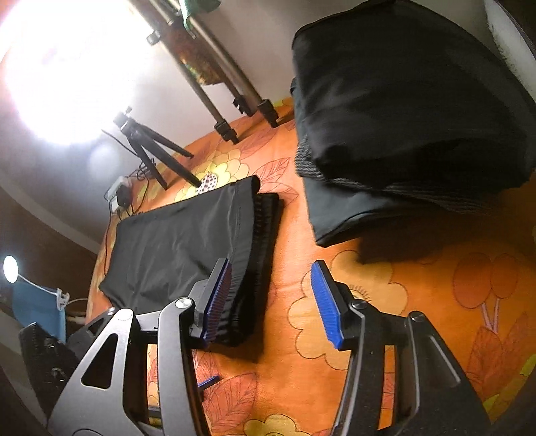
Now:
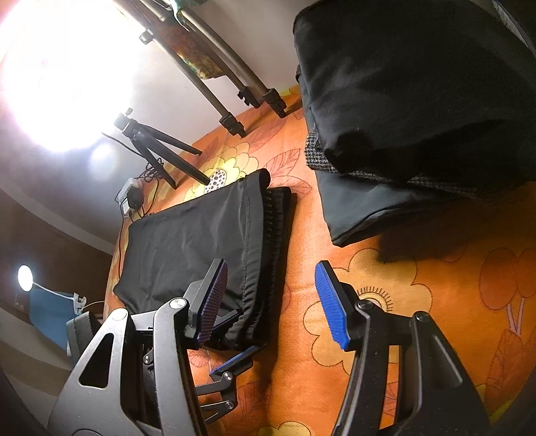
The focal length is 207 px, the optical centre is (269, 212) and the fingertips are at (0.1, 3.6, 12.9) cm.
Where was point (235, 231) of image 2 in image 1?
[224, 232]
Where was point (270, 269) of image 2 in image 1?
[256, 268]
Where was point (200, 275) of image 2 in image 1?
[188, 273]
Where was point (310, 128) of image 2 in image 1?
[300, 139]
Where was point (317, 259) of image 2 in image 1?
[301, 259]
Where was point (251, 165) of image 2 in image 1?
[242, 171]
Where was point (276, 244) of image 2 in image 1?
[263, 245]
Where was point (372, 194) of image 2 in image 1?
[353, 200]
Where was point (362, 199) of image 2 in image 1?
[344, 204]
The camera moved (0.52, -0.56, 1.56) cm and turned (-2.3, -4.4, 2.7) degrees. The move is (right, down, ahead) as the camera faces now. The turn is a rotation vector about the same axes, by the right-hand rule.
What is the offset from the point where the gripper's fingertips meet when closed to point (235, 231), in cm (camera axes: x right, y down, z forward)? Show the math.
Match in image 1: (224, 232)
Lens distortion: small
Corrected for the turn = (224, 232) rotated by (2.3, 4.4, -2.7) degrees = (241, 225)
Shift in x = 241 − 235 = 6 px, too small to triangulate
Estimated depth ≈ 23.3 cm
Right of the camera = (x − centre x) × depth / focal length = (235 − 269) × 23.3 / 207 = -3.8 cm
Down from the camera = (y − centre y) × depth / focal length = (231 − 212) × 23.3 / 207 = 2.1 cm
Offset = (right, down, depth) − fingertips = (-3.8, 2.1, 23.3) − (0.1, 3.6, 12.9) = (-3.9, -1.5, 10.4) cm
Between the fingers? no
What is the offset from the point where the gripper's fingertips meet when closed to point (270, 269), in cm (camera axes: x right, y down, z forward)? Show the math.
Match in image 1: (256, 268)
Lens distortion: small
Corrected for the turn = (256, 268) rotated by (2.3, 4.4, -2.7) degrees = (274, 259)
Shift in y = 259 − 269 = -10 px
Pixels from centre = 259 − 212 = 47 px
Depth = (focal length × move down − pixels from centre × move ahead) / shift = (207 × (-0.56) − 47 × 1.56) / (-10) = (-115.92 − 73.32) / (-10) = -189.24 / (-10) = 18.9 cm
Right of the camera = (x − centre x) × depth / focal length = (270 − 269) × 18.9 / 207 = 0.1 cm
Down from the camera = (y − centre y) × depth / focal length = (269 − 212) × 18.9 / 207 = 5.2 cm
Offset = (right, down, depth) − fingertips = (0.1, 5.2, 18.9) − (0.1, 3.6, 12.9) = (0.0, 1.6, 6.0) cm
Between the fingers? no
